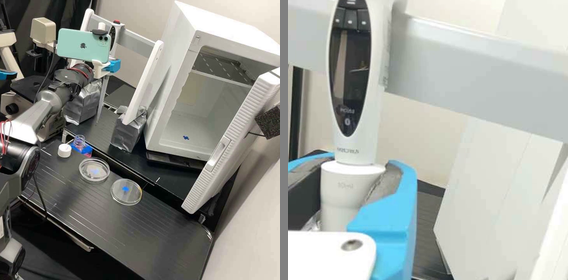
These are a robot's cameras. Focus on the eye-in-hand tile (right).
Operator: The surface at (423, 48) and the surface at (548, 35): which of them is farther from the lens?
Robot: the surface at (548, 35)
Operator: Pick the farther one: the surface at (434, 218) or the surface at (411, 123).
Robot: the surface at (411, 123)
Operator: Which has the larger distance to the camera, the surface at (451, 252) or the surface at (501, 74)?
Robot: the surface at (451, 252)
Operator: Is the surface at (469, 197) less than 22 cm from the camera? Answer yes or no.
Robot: no
